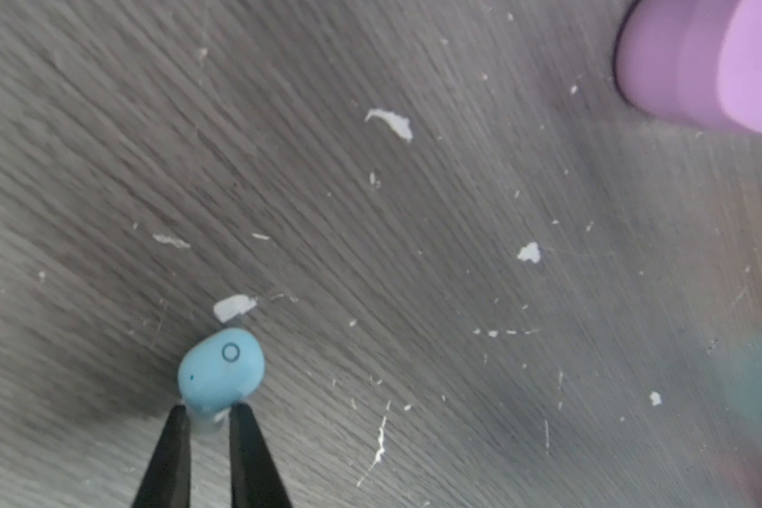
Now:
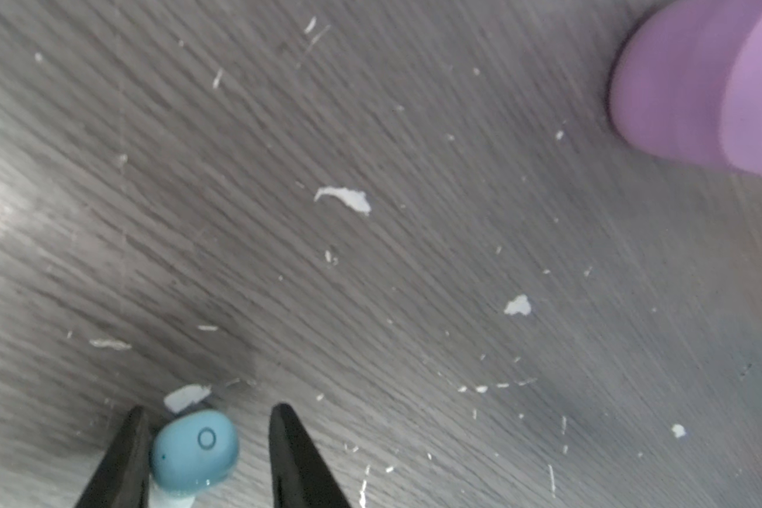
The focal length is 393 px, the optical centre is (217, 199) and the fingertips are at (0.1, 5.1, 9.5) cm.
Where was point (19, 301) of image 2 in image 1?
[93, 184]
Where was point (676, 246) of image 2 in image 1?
[662, 213]
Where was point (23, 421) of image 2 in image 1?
[81, 313]
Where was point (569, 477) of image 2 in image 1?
[561, 434]
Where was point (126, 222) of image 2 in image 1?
[199, 116]
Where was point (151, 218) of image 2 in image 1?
[222, 116]
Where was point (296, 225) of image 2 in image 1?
[347, 142]
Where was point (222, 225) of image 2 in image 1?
[283, 132]
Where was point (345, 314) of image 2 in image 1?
[382, 240]
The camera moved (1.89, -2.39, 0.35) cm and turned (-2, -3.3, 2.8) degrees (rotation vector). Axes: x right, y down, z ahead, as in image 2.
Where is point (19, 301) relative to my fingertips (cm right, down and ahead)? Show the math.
In image 1: (93, 184)
Lens distortion: small
Without the rotation = (93, 184) rotated by (2, 3.3, -2.8) degrees = (116, 176)
Shift in y = 176 - 301 = -125 px
Pixels from centre = 176 - 199 = -23 px
Depth = (focal length * move down - pixels from centre * move ahead) / shift = (393 * (-2.39) - (-23) * 0.35) / (-125) = (-939.27 - (-8.05)) / (-125) = -931.22 / (-125) = 7.4 cm
Right of the camera = (x - centre x) * depth / focal length = (19 - 217) * 7.4 / 393 = -3.7 cm
Down from the camera = (y - centre y) * depth / focal length = (301 - 199) * 7.4 / 393 = 1.9 cm
Offset = (right, down, depth) - fingertips = (-3.7, 1.9, 7.4) - (0.1, 5.1, 9.5) = (-3.8, -3.2, -2.1) cm
Would the fingertips close on that exact spot? no
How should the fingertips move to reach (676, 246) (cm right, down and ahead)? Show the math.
In image 1: (662, 213)
Lens distortion: small
Without the rotation = (662, 213) rotated by (2, 3.3, -2.8) degrees = (717, 176)
Shift in y = 176 - 246 = -70 px
Pixels from centre = 176 - 199 = -23 px
Depth = (focal length * move down - pixels from centre * move ahead) / shift = (393 * (-2.39) - (-23) * 0.35) / (-70) = (-939.27 - (-8.05)) / (-70) = -931.22 / (-70) = 13.3 cm
Right of the camera = (x - centre x) * depth / focal length = (676 - 217) * 13.3 / 393 = 15.5 cm
Down from the camera = (y - centre y) * depth / focal length = (246 - 199) * 13.3 / 393 = 1.6 cm
Offset = (right, down, depth) - fingertips = (15.5, 1.6, 13.3) - (0.1, 5.1, 9.5) = (15.4, -3.5, 3.8) cm
Would the fingertips close on that exact spot? no
